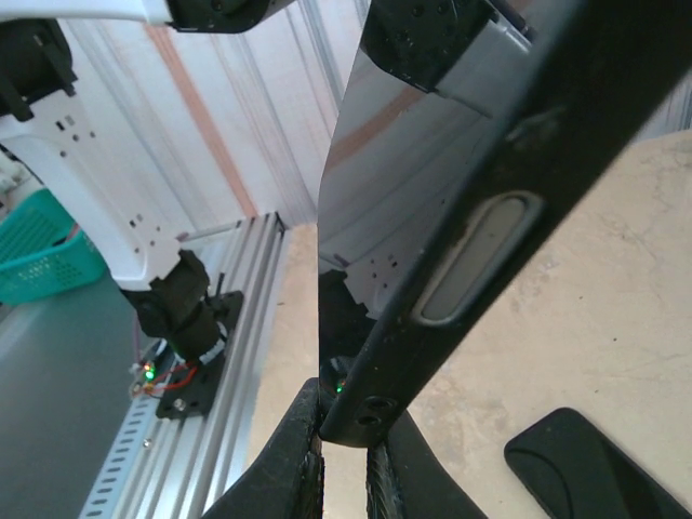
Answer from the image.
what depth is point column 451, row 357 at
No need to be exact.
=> approx. 17 inches
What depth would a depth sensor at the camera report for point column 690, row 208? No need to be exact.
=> approx. 19 inches
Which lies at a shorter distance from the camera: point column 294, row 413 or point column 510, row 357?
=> point column 294, row 413
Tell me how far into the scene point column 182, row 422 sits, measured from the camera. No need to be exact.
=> approx. 19 inches
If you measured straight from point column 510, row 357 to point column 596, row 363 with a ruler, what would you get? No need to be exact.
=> approx. 3 inches
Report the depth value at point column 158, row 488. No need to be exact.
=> approx. 17 inches
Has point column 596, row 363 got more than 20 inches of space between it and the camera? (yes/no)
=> no
